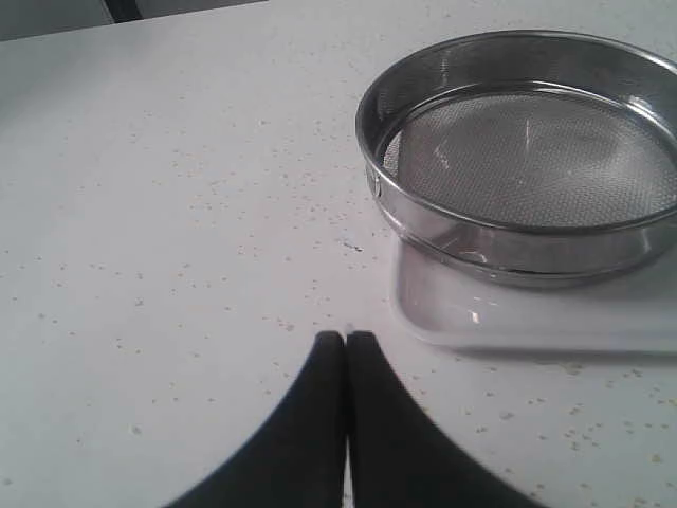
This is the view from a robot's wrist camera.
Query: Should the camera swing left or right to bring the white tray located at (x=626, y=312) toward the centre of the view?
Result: right
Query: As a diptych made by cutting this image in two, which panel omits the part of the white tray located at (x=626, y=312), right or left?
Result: left
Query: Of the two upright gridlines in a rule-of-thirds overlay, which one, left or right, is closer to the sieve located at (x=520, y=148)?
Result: right
